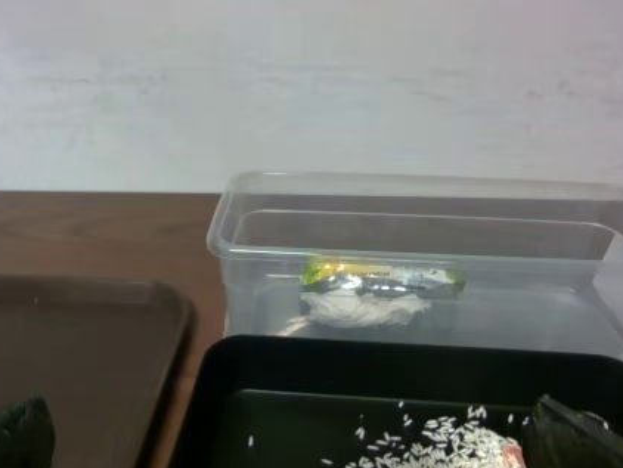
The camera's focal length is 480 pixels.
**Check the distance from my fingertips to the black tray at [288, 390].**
23.7 cm

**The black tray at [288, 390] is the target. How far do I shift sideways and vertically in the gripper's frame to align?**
right by 0.3 cm, down by 14.3 cm

